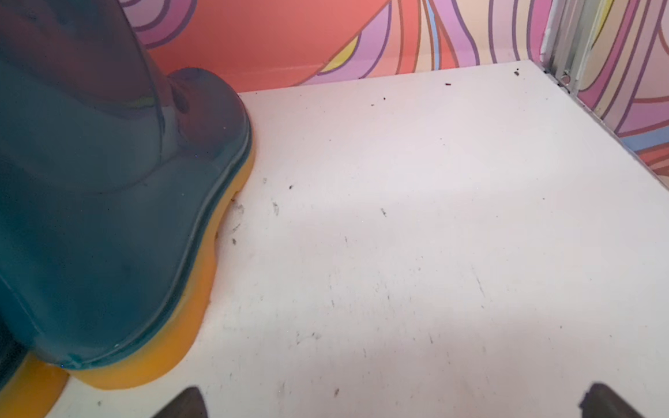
<question>Find the depth of the surface at column 371, row 301.
A. 0.313m B. 0.451m C. 0.218m</question>
<answer>C</answer>
<question>Find the depth of the surface at column 90, row 249.
A. 0.327m B. 0.170m</question>
<answer>B</answer>
<question>Find the depth of the surface at column 217, row 214.
A. 0.525m B. 0.248m</question>
<answer>B</answer>
